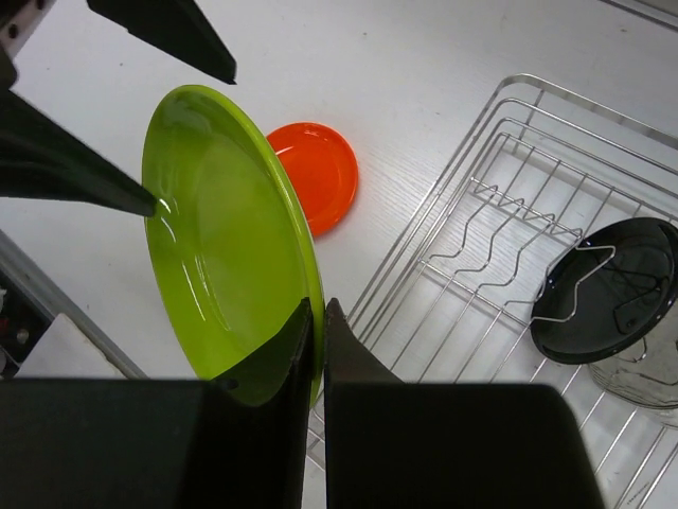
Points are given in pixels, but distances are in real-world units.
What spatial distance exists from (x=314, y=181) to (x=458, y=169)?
0.175 metres

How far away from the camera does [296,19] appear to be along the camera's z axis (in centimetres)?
57.2

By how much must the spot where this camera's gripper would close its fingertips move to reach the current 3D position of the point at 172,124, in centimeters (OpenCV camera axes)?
(-7.1, -8.0, 4.3)

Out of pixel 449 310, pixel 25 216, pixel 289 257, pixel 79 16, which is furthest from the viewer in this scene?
pixel 79 16

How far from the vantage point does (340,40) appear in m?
0.551

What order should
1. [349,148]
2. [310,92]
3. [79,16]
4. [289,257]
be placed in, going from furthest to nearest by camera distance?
[79,16], [310,92], [349,148], [289,257]

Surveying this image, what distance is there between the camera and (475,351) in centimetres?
44.8

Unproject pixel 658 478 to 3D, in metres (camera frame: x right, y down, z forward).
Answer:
(0.304, 0.207, 0.391)

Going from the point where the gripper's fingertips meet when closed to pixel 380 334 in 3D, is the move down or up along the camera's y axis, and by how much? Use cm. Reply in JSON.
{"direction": "down", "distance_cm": 6.7}

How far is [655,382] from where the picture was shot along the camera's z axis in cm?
34.4

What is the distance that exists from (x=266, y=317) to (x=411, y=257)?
31.2cm

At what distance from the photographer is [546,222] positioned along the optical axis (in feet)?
1.498

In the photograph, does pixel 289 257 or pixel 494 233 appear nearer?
pixel 289 257

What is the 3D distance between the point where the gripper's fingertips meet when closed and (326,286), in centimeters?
35.2

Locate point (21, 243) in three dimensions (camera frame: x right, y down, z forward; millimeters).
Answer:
(-479, -27, 619)

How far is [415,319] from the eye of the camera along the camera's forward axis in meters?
0.471

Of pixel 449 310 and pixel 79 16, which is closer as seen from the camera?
pixel 449 310

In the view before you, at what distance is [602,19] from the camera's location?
479 mm

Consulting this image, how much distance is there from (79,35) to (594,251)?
799 mm

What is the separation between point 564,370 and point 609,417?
2.33 inches

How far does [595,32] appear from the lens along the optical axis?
478mm

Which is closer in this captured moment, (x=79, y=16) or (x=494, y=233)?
(x=494, y=233)

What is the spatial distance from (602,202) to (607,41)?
19.2cm

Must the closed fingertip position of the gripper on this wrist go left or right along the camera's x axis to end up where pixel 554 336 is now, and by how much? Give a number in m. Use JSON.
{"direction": "right", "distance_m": 0.199}

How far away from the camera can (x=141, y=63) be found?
2.044ft

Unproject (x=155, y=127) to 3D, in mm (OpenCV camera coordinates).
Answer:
(-88, -63, 196)

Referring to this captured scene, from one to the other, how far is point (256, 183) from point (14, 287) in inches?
23.86
